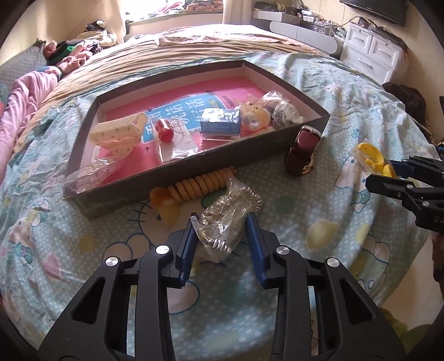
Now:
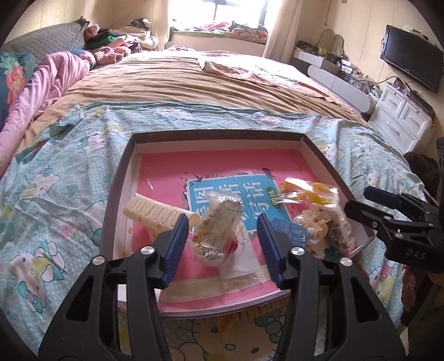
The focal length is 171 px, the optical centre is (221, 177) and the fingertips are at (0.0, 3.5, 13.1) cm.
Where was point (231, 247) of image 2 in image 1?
[167, 133]
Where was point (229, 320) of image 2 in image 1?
[165, 195]
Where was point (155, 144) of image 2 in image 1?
[115, 99]
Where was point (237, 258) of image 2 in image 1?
[177, 145]
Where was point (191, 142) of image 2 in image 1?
[142, 89]
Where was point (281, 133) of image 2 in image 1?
[223, 63]
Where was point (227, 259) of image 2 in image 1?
[166, 146]
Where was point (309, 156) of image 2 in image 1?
[254, 76]
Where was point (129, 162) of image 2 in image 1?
[95, 115]
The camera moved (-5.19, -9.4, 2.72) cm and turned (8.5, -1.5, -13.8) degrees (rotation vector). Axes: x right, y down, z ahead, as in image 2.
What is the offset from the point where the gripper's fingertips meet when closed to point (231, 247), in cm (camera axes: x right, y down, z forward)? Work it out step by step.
Match in image 1: (167, 133)
Lens distortion: too large to triangulate
Depth by eye ≈ 14.6 cm
Right of the camera ≈ 0.9 cm
Down from the camera ≈ 6.3 cm
Offset = (right, down, depth) - fingertips = (0.9, 6.3, 14.6) - (0.0, 3.5, 13.1) = (0.9, 2.8, 1.5) cm
Between the fingers? no
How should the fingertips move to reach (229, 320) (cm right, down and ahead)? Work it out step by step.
Match in image 1: (165, 195)
Lens distortion: too large to triangulate
Depth by eye ≈ 10.7 cm
Right of the camera ≈ 0.6 cm
Down from the camera ≈ 12.1 cm
Offset = (right, down, depth) - fingertips = (0.6, 12.1, 10.7) - (0.0, 3.5, 13.1) = (0.6, 8.6, -2.4) cm
Between the fingers? no
